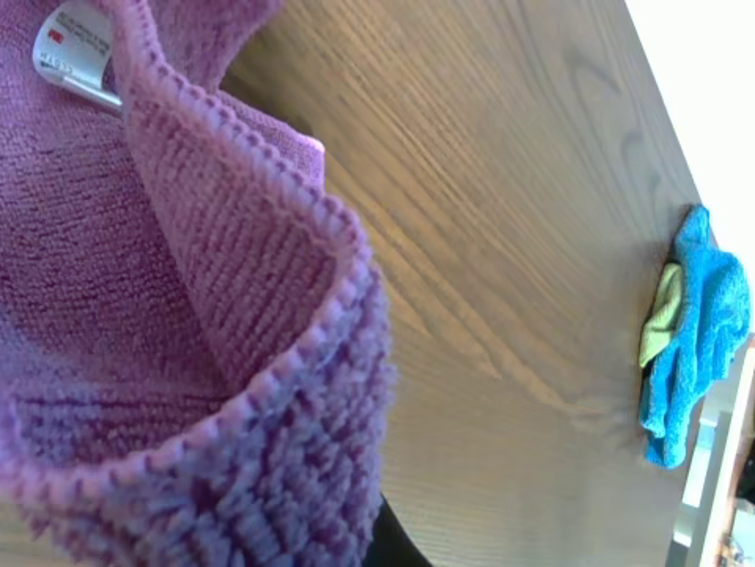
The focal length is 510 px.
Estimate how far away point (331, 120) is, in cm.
23.9
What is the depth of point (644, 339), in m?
0.559
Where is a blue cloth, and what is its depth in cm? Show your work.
Pixel: (714, 315)
Edge pixels: (673, 467), (719, 251)
Size in the image = sqrt((719 - 673)**2 + (467 - 251)**2) = 221 px
Real size ~ 25.0 cm
Distance = focal length * real size / size in the image = 510 * 25.0 / 221 = 57.7 cm
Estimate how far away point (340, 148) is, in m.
0.245
